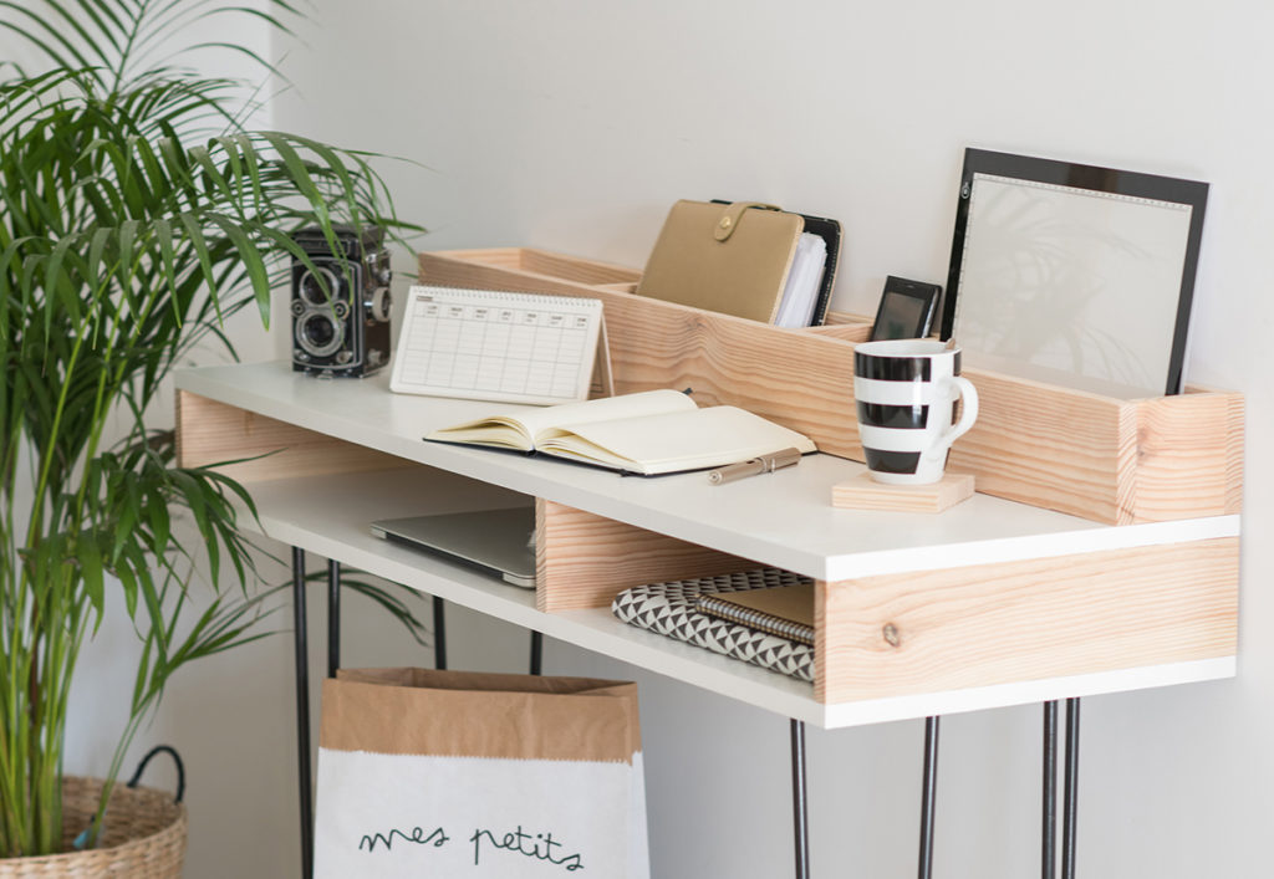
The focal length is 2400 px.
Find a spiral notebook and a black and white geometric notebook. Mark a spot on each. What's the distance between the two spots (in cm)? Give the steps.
Spiral notebook: pixel (497, 345), depth ≈ 260.6 cm
Black and white geometric notebook: pixel (709, 629), depth ≈ 215.0 cm
Difference across the image ≈ 34.9 cm
Depth difference = 260.6 − 215.0 = 45.6 cm
Distance = √(difference across the image² + depth difference²) = √(34.9² + 45.6²) = 57.4 cm
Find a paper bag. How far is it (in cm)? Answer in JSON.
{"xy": [478, 778], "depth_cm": 253.7}
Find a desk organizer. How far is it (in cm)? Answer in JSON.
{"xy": [820, 400], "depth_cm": 236.8}
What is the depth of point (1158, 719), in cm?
229.3
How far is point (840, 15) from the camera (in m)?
2.53
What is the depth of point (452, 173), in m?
3.16
